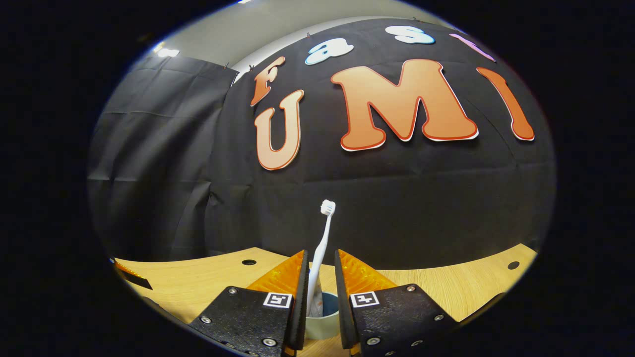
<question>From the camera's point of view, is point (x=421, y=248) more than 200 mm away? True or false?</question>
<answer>True</answer>
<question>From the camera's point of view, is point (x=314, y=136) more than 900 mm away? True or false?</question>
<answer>False</answer>
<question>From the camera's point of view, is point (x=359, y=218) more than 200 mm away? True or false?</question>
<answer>True</answer>
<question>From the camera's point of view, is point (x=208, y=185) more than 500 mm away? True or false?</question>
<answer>True</answer>
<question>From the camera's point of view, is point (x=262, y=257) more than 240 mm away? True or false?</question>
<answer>True</answer>
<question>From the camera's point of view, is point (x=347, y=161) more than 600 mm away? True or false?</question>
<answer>False</answer>
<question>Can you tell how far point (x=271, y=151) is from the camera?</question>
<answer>Around 578 mm</answer>
